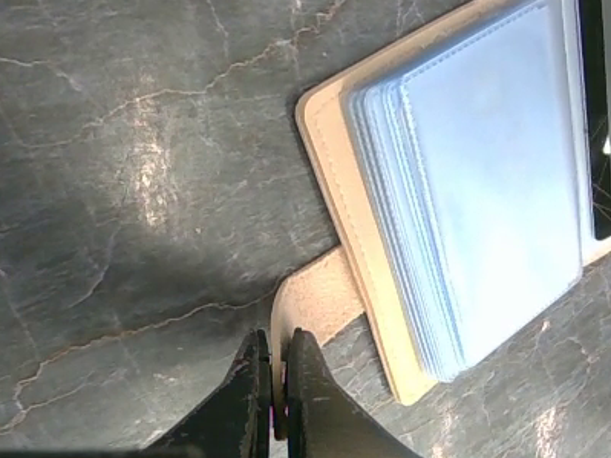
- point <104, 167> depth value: 4.9 in.
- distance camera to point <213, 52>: 5.1 in.
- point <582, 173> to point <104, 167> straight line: 5.7 in.
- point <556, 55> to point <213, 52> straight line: 3.9 in.
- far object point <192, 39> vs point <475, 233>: Point <475, 233>.
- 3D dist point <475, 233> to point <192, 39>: 3.6 in.
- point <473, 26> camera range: 6.2 in.
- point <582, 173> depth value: 7.5 in.
